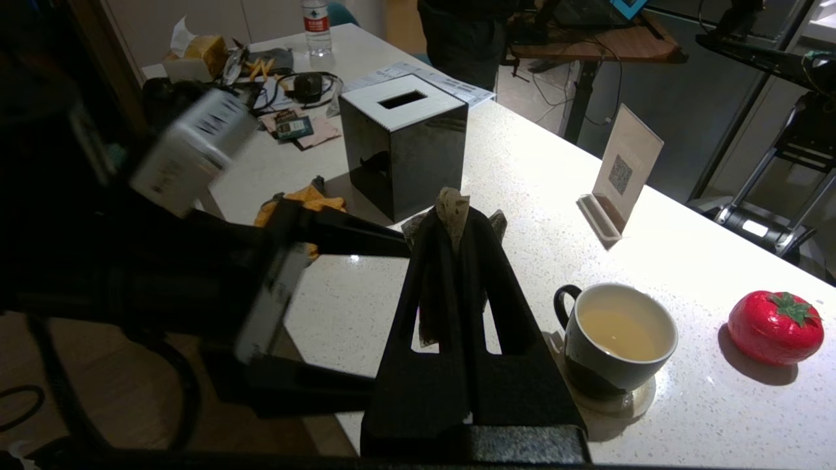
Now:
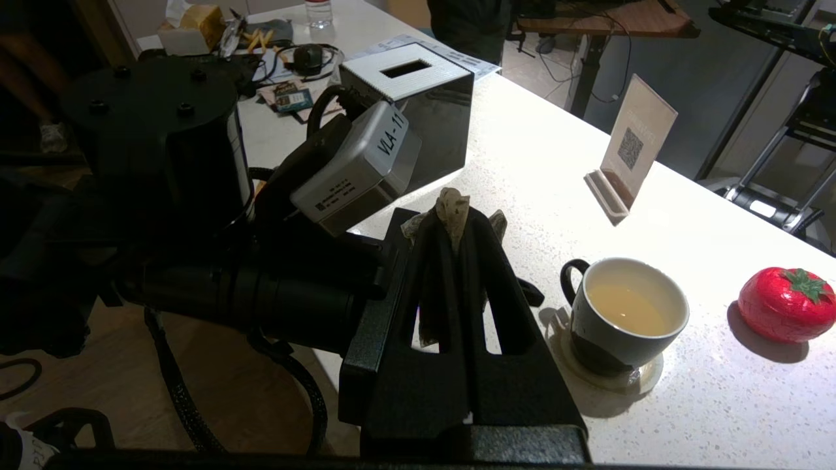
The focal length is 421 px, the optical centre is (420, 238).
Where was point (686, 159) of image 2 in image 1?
[679, 180]
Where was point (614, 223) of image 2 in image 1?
[606, 247]
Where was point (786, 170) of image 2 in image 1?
[777, 190]
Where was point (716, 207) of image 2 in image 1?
[705, 230]
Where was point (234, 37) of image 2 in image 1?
[237, 66]
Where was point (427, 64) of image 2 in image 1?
[423, 95]
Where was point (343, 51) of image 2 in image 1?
[342, 79]
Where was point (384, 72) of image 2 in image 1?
[381, 103]
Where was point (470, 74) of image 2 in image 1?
[465, 104]
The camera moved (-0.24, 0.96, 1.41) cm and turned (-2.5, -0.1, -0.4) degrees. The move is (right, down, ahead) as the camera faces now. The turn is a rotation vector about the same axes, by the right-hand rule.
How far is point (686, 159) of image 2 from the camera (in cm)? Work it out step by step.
Same point in image 1: (679, 180)
Lens distortion: small
Without the rotation = (679, 180) rotated by (2.5, 0.1, 0.4) degrees = (682, 163)
Disparity in x = 682 - 686 = -4 px, too small to triangulate
Depth by eye ≈ 164.7 cm
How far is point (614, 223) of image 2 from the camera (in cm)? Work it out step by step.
Same point in image 1: (606, 247)
Lens distortion: small
Without the rotation = (606, 247) rotated by (2.5, 0.1, 0.4) degrees = (607, 230)
Disparity in x = 607 - 614 = -7 px, too small to triangulate
Depth by eye ≈ 57.8 cm
